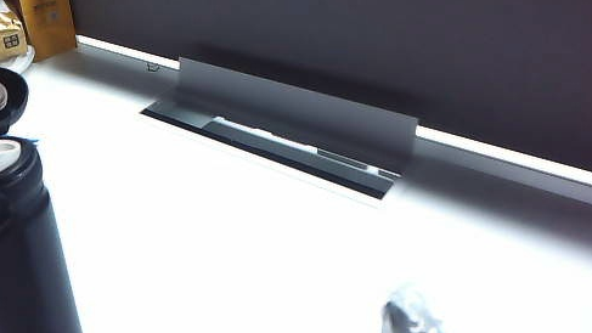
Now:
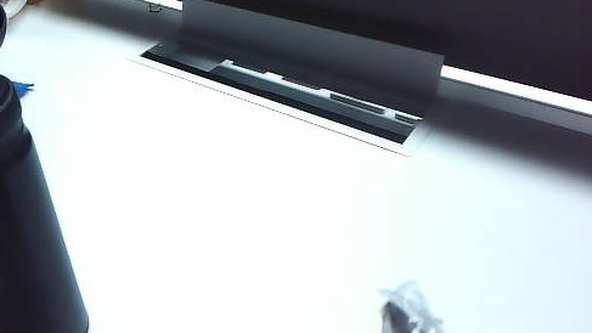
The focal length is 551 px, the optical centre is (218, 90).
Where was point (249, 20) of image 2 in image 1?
[241, 80]
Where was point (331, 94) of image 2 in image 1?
[317, 150]
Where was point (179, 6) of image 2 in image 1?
[176, 66]
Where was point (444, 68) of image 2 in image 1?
[418, 128]
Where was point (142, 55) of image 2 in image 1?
[142, 112]
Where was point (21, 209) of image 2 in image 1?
[40, 258]
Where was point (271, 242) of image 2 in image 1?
[261, 291]
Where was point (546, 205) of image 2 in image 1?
[511, 258]
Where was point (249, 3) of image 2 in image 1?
[241, 64]
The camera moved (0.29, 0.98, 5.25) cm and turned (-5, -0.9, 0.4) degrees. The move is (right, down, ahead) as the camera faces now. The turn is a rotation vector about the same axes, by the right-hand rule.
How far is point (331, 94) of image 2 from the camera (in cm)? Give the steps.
Same point in image 1: (317, 150)
Lens distortion: small
Without the rotation = (317, 150) rotated by (5, 0.9, -0.4) degrees = (326, 101)
Shift in y = 101 - 94 = 7 px, too small to triangulate
Estimated depth ≈ 64.2 cm
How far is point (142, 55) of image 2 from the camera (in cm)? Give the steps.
Same point in image 1: (142, 112)
Lens distortion: small
Without the rotation = (142, 112) rotated by (5, 0.9, -0.4) degrees = (151, 64)
Shift in x = 151 - 142 = 9 px, too small to triangulate
Estimated depth ≈ 75.9 cm
